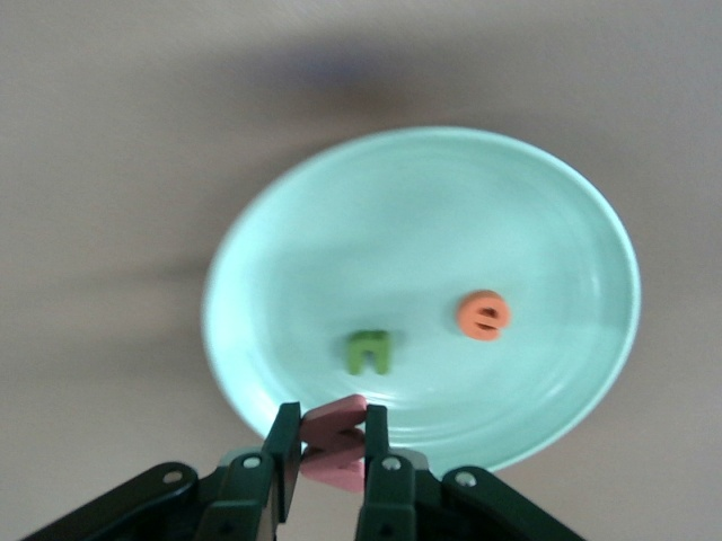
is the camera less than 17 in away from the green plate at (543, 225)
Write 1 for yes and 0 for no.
1
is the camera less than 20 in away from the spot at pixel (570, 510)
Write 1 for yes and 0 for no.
1
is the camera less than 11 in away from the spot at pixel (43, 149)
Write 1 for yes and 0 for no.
1
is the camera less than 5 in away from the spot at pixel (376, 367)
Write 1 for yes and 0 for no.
0
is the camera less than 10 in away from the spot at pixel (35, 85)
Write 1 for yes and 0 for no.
1
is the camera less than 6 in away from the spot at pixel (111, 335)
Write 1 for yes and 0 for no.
0
